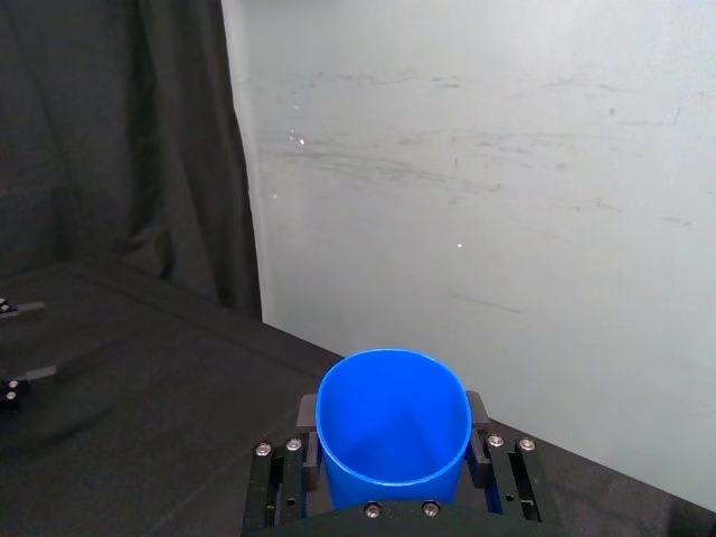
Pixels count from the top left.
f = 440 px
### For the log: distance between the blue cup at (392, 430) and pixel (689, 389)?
560 millimetres

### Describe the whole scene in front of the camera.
A blue cup sits between the black jaws of a gripper at the bottom of the view, above a dark cloth-like surface. Behind it is a pale grey wall with scuff marks, and a black curtain hangs on the left. Parts of another dark device with light tips poke in at the left edge.

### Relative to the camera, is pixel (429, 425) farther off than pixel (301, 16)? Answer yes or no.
No

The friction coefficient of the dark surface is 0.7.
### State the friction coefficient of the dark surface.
0.7

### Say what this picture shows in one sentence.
A robot gripper has a blue cup between its jaws, with a scuffed pale wall and a black curtain behind.

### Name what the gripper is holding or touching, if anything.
A blue cup

